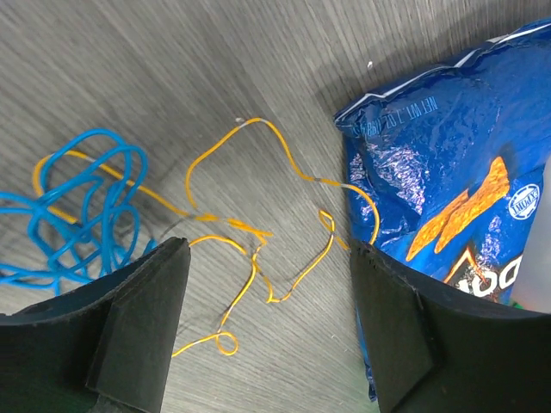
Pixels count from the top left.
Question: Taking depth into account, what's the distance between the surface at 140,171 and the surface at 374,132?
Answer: The 3D distance between the surface at 140,171 and the surface at 374,132 comes to 10 cm.

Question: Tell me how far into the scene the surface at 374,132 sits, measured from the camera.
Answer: In camera coordinates, the surface at 374,132 has a depth of 16 cm.

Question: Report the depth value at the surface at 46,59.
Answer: The z-distance from the camera to the surface at 46,59 is 11 cm.

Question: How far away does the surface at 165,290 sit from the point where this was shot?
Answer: In this image, the depth of the surface at 165,290 is roughly 12 cm.

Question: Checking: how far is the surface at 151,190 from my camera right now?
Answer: The distance from the camera to the surface at 151,190 is 15 cm.

